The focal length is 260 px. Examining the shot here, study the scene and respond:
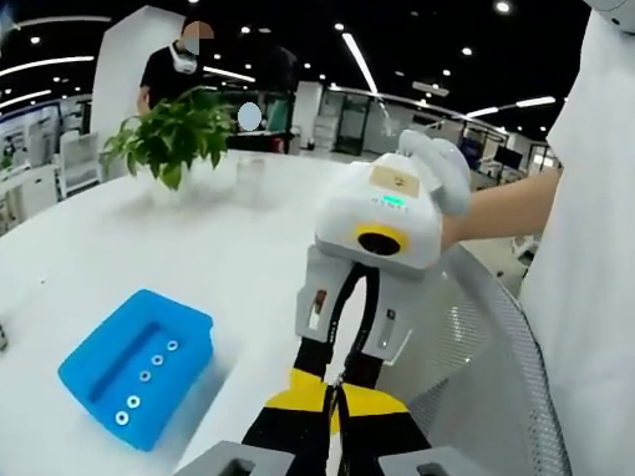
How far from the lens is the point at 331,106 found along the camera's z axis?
5.144 meters

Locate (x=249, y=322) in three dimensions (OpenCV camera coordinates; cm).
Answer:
(-9.2, 11.0, 33.0)

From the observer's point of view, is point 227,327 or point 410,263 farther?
point 227,327

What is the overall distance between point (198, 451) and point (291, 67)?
6.925 ft

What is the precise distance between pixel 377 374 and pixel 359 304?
24.8 centimetres

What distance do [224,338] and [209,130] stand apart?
530mm

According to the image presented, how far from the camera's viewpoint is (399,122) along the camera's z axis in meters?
4.908

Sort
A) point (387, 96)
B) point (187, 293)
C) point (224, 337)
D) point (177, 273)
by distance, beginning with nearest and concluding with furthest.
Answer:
point (224, 337)
point (187, 293)
point (177, 273)
point (387, 96)

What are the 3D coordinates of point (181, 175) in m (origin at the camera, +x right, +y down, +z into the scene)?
(-0.353, -0.166, 0.601)

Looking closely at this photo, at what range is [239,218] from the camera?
0.640 m

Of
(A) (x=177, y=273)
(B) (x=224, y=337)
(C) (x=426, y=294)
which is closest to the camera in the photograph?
(C) (x=426, y=294)

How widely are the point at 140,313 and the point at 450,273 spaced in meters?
0.383

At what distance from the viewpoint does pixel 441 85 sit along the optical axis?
405.3 centimetres

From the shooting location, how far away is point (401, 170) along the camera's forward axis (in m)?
0.126

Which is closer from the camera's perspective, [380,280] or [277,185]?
[380,280]

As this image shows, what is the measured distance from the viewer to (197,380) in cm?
23.3

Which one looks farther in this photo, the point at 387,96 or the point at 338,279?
the point at 387,96

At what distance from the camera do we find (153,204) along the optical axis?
0.670m

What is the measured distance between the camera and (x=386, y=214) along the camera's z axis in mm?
116

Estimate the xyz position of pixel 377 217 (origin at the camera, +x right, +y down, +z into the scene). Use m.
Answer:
(0.027, -0.009, 0.117)

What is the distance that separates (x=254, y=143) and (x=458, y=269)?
171.5cm

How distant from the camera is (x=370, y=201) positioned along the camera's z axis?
0.118 meters

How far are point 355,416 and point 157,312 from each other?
29.8 centimetres
